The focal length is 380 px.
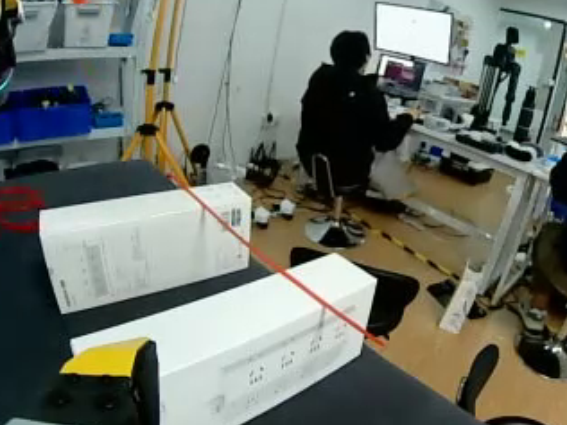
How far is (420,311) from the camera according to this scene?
1687 millimetres

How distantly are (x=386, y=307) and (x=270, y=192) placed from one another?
188.7 centimetres

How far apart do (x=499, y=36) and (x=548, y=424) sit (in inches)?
235.61

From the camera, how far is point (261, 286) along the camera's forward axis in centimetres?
33.7

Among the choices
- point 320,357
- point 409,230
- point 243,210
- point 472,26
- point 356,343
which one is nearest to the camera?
point 320,357

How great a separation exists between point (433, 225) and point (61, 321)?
8.261 ft

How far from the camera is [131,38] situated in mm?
1788

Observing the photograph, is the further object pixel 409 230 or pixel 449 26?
pixel 409 230

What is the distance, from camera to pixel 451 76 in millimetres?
4503

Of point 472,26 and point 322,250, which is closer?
point 322,250

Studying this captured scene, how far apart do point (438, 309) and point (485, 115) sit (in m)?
2.607

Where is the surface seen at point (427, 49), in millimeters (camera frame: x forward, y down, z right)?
(2162, -1067, 905)

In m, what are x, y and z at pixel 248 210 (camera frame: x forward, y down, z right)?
(0.507, -0.002, -0.047)

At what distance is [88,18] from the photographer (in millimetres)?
1466

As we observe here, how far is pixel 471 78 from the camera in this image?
483.2 centimetres

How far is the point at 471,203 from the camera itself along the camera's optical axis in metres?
3.036

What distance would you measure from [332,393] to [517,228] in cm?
162.6

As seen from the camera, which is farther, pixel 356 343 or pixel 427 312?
pixel 427 312

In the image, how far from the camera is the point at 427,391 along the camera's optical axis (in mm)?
355

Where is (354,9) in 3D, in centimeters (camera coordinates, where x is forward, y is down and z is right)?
(309.7, -187.2, 58.4)

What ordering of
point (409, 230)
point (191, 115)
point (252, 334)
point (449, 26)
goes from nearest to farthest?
point (252, 334)
point (449, 26)
point (409, 230)
point (191, 115)

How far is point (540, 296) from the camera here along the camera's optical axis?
150.0cm

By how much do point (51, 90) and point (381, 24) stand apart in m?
2.166
